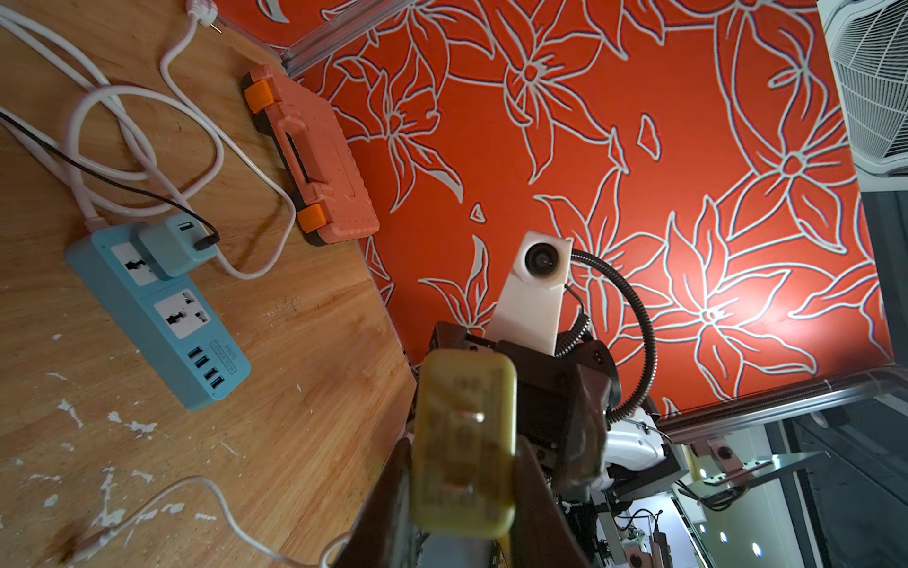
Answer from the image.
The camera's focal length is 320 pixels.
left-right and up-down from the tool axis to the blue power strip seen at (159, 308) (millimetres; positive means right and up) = -249, -55
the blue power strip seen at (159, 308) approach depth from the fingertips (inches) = 6
